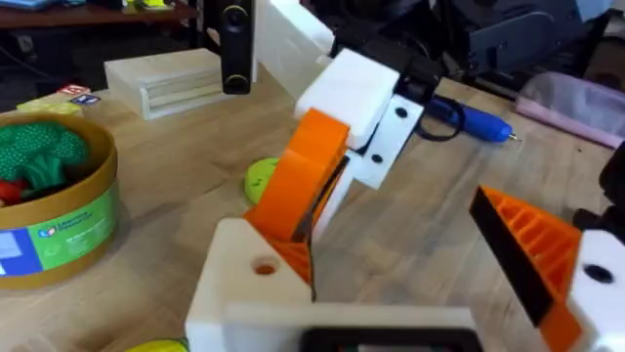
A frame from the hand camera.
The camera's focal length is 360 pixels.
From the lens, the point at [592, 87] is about 0.75m away.
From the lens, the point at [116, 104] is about 0.58m away.
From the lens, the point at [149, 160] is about 0.47m away.
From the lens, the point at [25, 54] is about 1.43m away.
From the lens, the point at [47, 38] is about 1.29m away.
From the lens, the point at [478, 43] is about 0.24m away.
